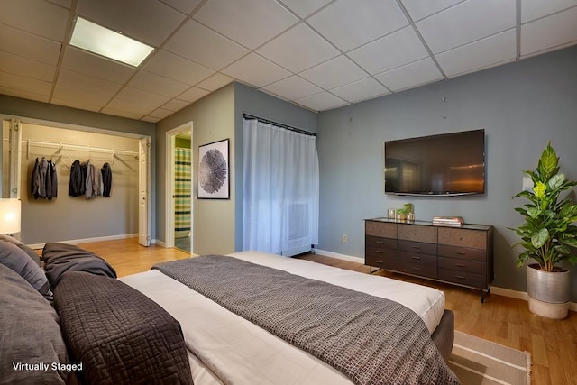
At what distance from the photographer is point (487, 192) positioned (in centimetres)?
294

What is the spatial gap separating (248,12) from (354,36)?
974 mm

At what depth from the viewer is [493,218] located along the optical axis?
9.51 feet

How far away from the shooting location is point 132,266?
370cm

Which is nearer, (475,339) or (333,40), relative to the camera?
(475,339)

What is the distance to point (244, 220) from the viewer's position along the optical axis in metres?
3.54

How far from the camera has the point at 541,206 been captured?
2.33m

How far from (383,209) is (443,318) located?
2445mm

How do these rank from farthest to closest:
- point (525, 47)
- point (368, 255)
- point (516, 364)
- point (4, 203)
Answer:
point (368, 255)
point (525, 47)
point (4, 203)
point (516, 364)

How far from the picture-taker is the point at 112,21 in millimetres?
2127

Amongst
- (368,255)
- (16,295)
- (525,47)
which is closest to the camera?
(16,295)

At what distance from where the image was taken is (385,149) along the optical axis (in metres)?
3.69

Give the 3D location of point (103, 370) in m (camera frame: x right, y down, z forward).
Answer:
(-0.46, 0.44, 0.63)

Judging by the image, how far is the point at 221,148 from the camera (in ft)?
11.8

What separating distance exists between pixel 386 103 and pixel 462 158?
51.5 inches

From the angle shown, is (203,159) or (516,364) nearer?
(516,364)

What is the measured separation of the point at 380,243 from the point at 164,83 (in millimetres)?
3511

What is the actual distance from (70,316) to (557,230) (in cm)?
338

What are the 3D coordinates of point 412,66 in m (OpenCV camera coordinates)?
(1.39, -1.42, 2.88)

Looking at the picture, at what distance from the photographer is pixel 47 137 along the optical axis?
5.08 meters

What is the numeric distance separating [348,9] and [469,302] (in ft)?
9.70

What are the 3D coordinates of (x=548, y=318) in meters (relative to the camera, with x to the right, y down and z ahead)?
(2.30, 1.12, 2.27)

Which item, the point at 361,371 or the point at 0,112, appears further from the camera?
the point at 0,112
